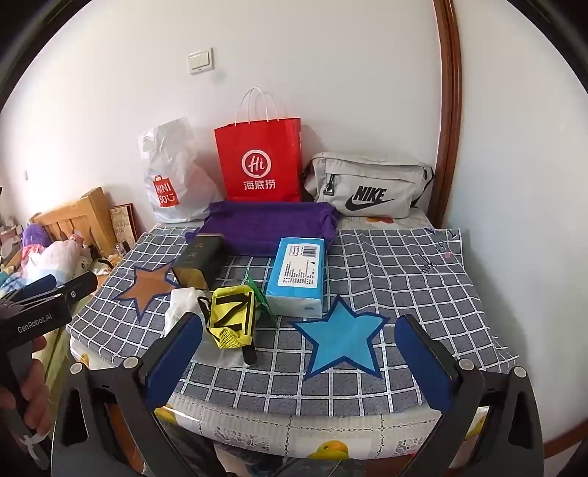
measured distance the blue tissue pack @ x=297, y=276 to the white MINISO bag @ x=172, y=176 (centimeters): 46.0
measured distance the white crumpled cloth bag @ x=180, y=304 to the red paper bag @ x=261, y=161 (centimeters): 43.6
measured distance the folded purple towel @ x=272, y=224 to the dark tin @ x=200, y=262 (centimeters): 25.8
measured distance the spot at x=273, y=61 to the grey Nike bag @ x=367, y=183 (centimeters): 48.0
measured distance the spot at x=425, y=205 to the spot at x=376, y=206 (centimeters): 30.1
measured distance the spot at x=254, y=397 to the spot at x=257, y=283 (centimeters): 23.3
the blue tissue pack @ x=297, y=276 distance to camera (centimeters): 37.6
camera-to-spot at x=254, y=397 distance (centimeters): 26.1
